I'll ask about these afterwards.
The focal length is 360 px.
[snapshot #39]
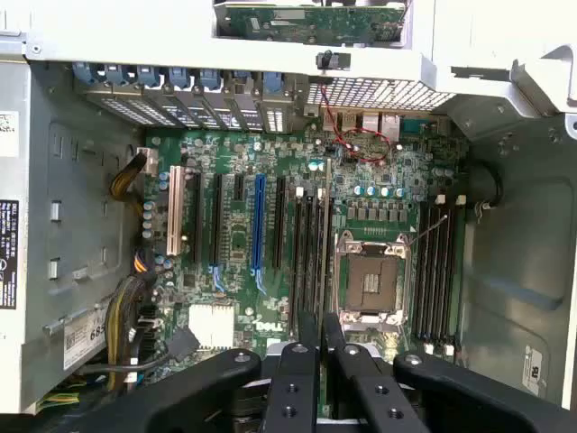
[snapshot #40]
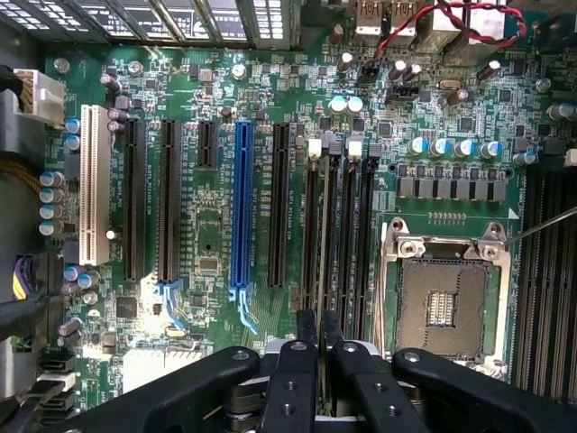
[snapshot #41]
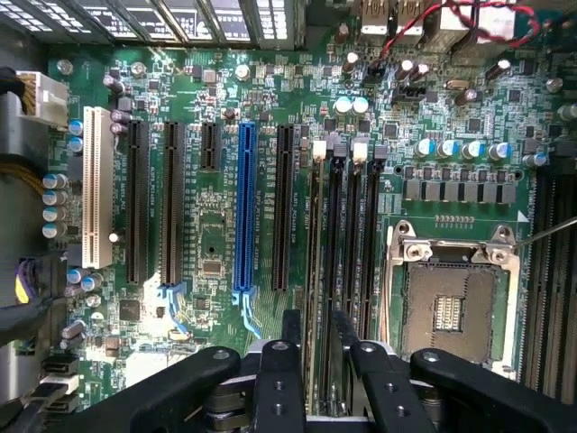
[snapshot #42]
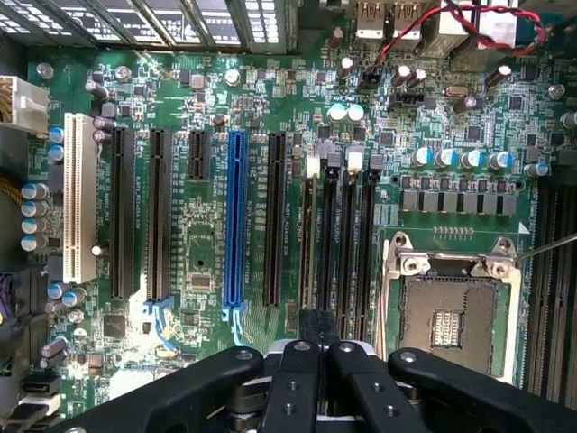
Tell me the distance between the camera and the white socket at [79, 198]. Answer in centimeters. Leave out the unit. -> 17.5
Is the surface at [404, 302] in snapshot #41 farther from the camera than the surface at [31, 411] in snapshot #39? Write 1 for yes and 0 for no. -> 0
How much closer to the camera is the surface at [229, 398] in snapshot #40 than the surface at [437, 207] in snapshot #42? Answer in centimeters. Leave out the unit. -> 9.0
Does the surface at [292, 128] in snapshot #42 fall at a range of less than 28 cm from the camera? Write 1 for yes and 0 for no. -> 1
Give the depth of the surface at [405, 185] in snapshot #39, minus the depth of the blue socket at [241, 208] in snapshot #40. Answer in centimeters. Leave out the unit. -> 15.8
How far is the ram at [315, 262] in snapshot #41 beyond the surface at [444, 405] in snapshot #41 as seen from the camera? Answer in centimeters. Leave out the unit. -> 10.1
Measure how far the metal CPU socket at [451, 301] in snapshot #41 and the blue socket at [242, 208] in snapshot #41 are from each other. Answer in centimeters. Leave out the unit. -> 12.7
